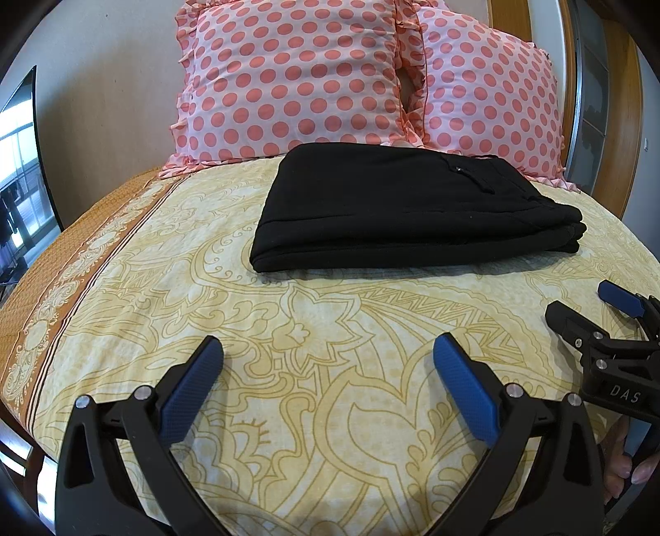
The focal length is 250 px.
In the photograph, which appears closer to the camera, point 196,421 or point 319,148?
point 196,421

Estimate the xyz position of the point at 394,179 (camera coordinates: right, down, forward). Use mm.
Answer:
(66, -91, 240)

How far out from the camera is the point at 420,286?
0.492ft

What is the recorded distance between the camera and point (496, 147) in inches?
14.95

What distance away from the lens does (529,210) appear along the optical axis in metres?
0.172

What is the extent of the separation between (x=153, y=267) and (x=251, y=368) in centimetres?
13.1

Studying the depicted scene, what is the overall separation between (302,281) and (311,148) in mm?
207

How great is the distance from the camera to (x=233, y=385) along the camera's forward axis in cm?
10.0

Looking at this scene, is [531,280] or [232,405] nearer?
[232,405]

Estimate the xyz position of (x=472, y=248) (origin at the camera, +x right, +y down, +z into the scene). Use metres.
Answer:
(0.097, -0.014, 0.154)

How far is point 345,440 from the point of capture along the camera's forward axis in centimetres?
8.2

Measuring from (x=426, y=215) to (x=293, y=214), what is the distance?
92 mm

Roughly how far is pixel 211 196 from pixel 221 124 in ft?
0.645

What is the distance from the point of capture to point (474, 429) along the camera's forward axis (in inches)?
2.55

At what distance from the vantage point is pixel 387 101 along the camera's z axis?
1.253ft

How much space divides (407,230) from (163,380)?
0.490 feet

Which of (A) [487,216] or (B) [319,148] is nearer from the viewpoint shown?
(A) [487,216]

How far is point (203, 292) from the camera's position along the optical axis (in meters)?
0.147

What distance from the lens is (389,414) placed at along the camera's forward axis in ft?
0.295

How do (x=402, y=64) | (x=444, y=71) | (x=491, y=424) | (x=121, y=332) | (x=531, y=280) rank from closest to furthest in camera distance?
(x=491, y=424)
(x=121, y=332)
(x=531, y=280)
(x=444, y=71)
(x=402, y=64)

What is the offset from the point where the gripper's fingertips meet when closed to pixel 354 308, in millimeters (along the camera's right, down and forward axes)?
(14, -14, 8)

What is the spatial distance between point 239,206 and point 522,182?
346 millimetres

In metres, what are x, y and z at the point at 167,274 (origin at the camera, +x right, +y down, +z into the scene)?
(-0.120, 0.004, 0.161)

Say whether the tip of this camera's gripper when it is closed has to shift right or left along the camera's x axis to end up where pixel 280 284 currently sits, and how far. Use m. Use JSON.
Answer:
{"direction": "left", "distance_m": 0.030}

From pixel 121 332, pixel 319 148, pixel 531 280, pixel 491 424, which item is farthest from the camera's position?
pixel 319 148

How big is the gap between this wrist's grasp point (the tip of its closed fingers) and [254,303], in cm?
4.7

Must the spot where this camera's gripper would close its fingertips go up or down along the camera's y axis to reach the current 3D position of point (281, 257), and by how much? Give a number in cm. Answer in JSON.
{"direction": "up", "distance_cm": 4.2}
